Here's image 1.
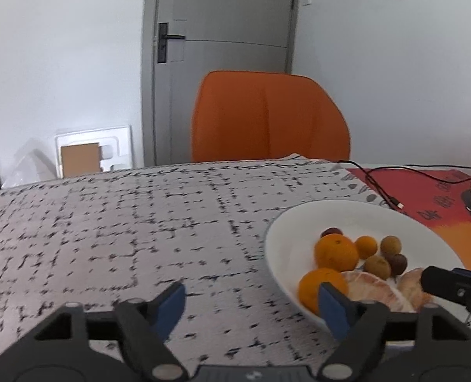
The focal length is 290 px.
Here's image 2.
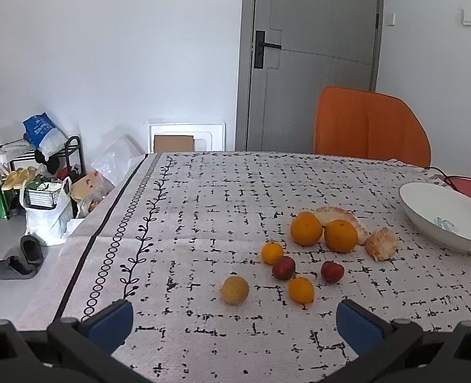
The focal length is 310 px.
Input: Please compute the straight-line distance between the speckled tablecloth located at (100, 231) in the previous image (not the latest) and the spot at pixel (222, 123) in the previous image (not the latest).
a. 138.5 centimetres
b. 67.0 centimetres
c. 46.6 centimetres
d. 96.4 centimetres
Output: c
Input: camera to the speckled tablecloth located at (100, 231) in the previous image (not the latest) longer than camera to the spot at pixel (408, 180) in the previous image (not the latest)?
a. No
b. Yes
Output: a
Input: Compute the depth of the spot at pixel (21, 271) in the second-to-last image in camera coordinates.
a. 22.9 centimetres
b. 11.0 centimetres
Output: a
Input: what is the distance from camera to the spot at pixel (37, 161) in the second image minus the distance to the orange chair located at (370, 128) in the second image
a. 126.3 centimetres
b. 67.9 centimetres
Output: b
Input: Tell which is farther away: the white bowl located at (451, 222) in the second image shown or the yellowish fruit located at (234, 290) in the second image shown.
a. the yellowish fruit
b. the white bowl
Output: b
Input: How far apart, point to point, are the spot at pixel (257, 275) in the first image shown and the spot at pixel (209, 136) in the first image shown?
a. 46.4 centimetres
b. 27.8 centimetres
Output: a
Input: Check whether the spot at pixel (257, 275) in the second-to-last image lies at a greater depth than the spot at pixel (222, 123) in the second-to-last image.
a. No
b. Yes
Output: a
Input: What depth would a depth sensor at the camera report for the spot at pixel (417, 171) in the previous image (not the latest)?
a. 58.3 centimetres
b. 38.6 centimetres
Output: a
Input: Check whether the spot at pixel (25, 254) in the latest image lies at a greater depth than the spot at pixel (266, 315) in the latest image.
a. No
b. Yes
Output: b
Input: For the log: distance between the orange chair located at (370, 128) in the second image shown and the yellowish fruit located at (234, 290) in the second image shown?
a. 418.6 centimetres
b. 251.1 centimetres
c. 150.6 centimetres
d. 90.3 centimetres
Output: d
